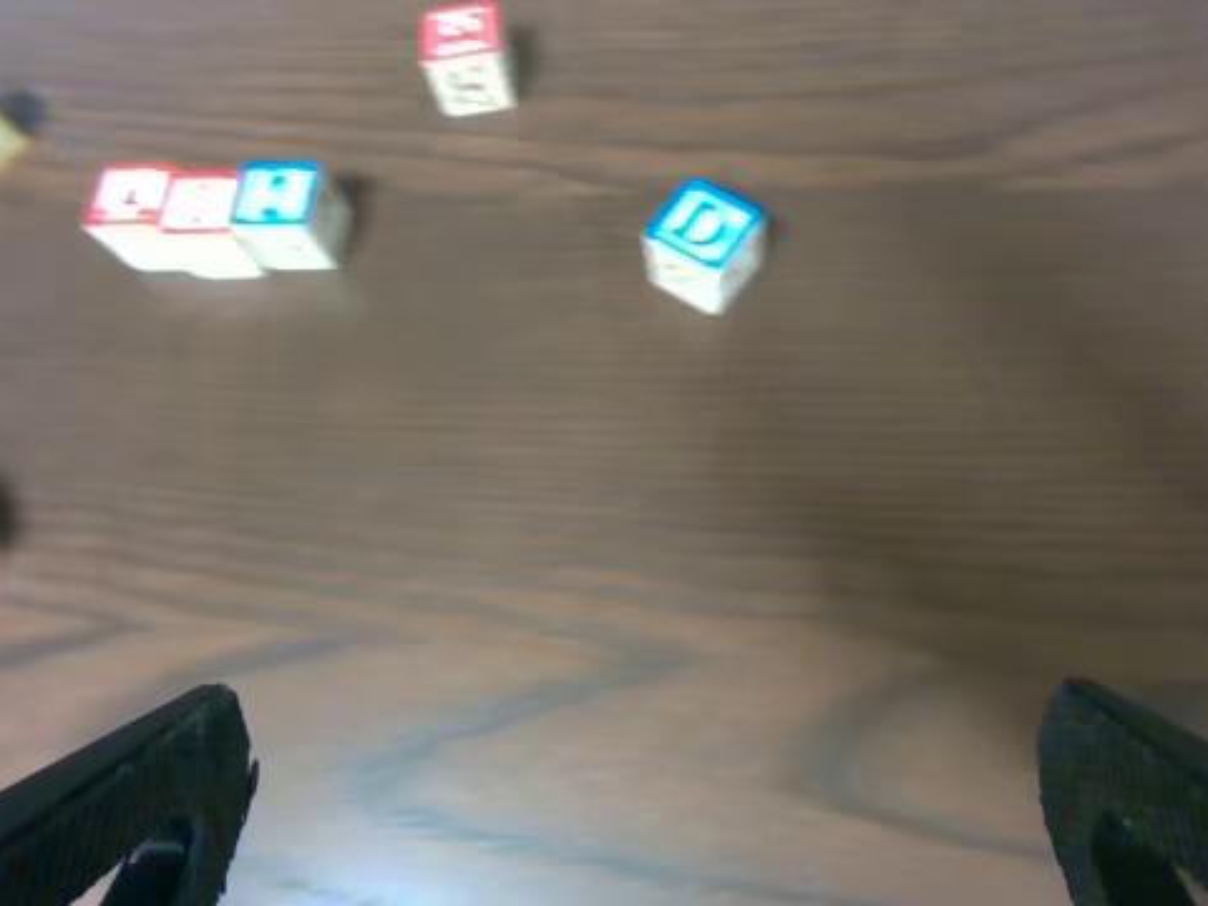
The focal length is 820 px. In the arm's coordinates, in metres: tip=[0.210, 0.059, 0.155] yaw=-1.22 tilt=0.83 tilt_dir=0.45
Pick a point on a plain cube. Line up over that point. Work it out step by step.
Plain cube: at (132, 184)
Spot straight below the gripper: (696, 774)
Gap right in the picture ~ -0.210 m
Gap up in the picture ~ 0.209 m
Picture right, in the arm's axes = (cos(yaw), sin(yaw)) = (cos(-1.22), sin(-1.22)) = (0.344, -0.939)
Picture up, in the arm's axes = (-sin(yaw), cos(yaw)) = (0.939, 0.344)
Move = gap right * picture right + gap up * picture up = -0.210 * (0.344, -0.939) + 0.209 * (0.939, 0.344) = (0.124, 0.269) m
Goal = tip + move = (0.210, 0.059) + (0.124, 0.269) = (0.334, 0.328) m
Length of the move = sqrt(0.124**2 + 0.269**2) = 0.296 m
Lined up already (within 0.02 m)? 0.296 >= 0.02, so no
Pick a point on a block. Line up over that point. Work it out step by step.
Block: at (708, 227)
Spot straight below the gripper: (696, 774)
Gap right in the picture ~ 0.011 m
Gap up in the picture ~ 0.175 m
Picture right, in the arm's axes = (cos(yaw), sin(yaw)) = (cos(-1.22), sin(-1.22)) = (0.344, -0.939)
Picture up, in the arm's axes = (-sin(yaw), cos(yaw)) = (0.939, 0.344)
Move = gap right * picture right + gap up * picture up = 0.011 * (0.344, -0.939) + 0.175 * (0.939, 0.344) = (0.168, 0.050) m
Goal = tip + move = (0.210, 0.059) + (0.168, 0.050) = (0.378, 0.109) m
Length of the move = sqrt(0.168**2 + 0.050**2) = 0.175 m
Lined up already (within 0.02 m)? 0.175 >= 0.02, so no
